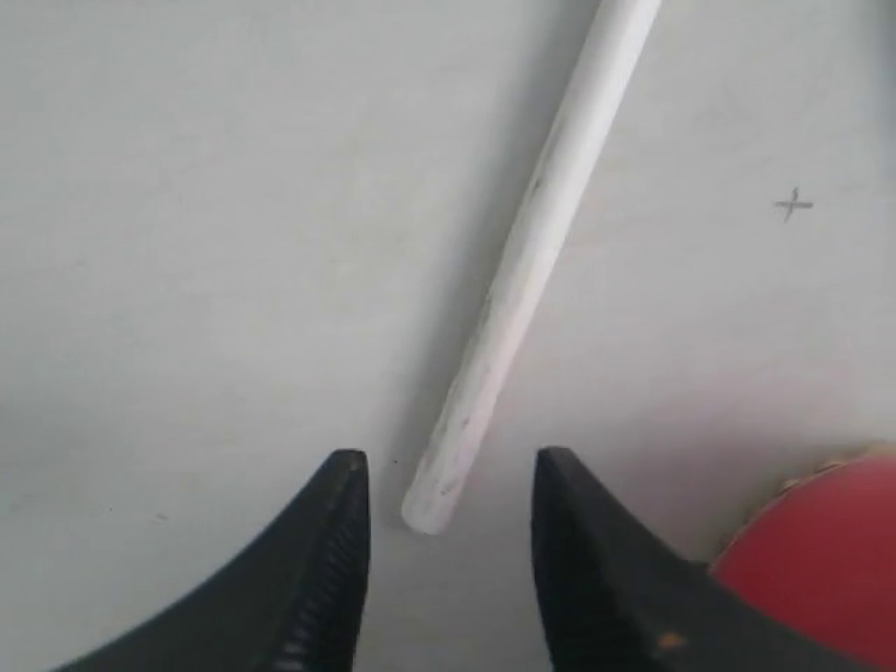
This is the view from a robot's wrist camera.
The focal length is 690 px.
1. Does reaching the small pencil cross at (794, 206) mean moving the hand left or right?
To bring the tool in line with the small pencil cross at (794, 206), nudge it right.
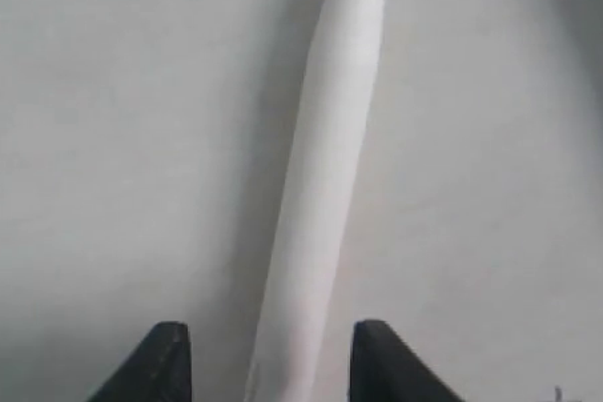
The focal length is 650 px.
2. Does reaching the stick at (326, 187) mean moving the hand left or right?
To bring the tool in line with the stick at (326, 187), nudge it right.
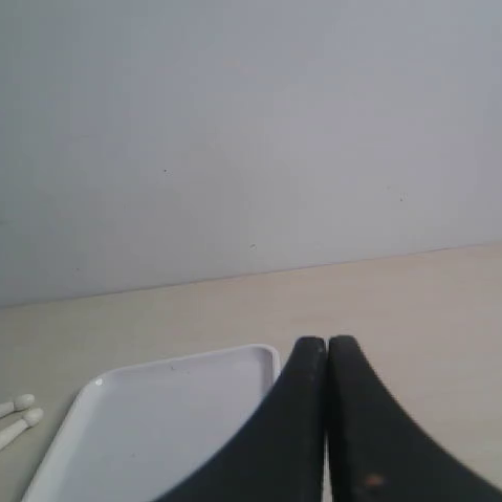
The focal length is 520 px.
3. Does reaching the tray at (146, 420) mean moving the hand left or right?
To bring the tool in line with the tray at (146, 420), nudge it left.
